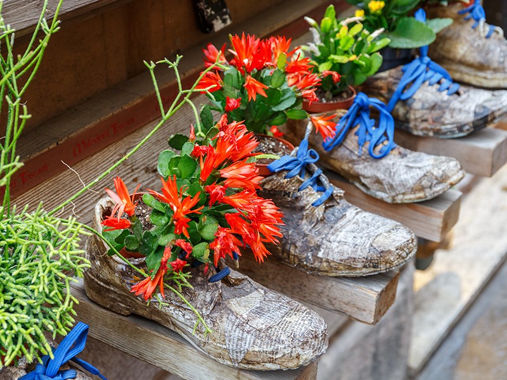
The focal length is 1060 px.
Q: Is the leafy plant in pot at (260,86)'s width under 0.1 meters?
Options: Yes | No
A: No
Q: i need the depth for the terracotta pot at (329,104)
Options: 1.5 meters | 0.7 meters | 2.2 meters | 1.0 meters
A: 1.5 meters
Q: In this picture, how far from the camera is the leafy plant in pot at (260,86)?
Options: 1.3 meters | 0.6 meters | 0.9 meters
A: 1.3 meters
